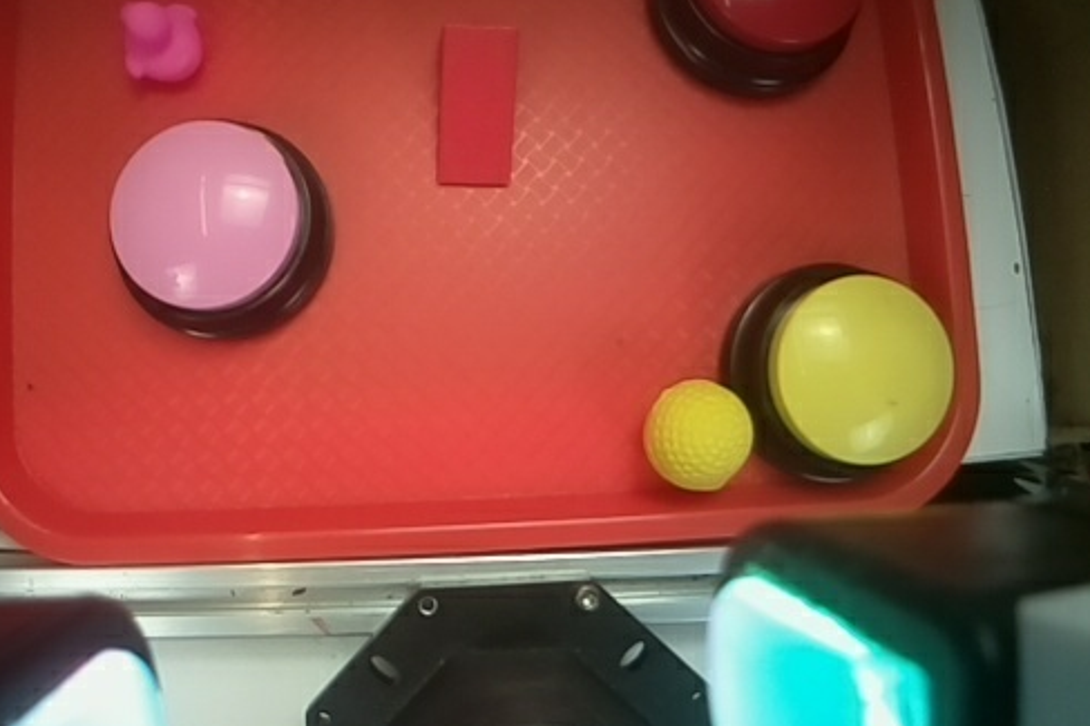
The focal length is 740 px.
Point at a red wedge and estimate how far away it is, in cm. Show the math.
Pixel: (474, 103)
Edges: (475, 186), (479, 28)
Apparent span = √((479 − 475)² + (186 − 28)²) = 158 px
True span ≈ 6.4 cm
Distance = focal length × true span ÷ apparent span = 740 × 6.4 ÷ 158 = 30.0 cm
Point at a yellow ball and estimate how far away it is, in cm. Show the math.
Pixel: (695, 436)
Edges: (699, 380), (699, 492)
Apparent span = 492 − 380 = 112 px
True span ≈ 4.1 cm
Distance = focal length × true span ÷ apparent span = 740 × 4.1 ÷ 112 = 27.1 cm
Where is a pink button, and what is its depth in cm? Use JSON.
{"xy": [208, 224], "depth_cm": 25.9}
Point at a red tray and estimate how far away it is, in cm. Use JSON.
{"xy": [434, 481], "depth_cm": 28.9}
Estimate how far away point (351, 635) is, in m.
0.282
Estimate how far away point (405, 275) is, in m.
0.295
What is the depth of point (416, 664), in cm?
26.1
